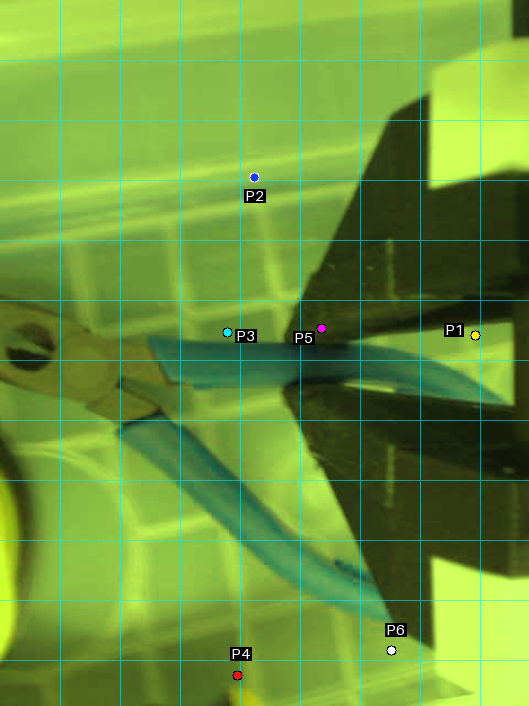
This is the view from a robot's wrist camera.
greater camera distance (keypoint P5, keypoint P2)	Keypoint P2
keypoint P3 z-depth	7.5 in
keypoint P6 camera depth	7.8 in
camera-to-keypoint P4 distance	7.5 in
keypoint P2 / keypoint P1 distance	3.0 in
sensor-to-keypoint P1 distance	8.0 in
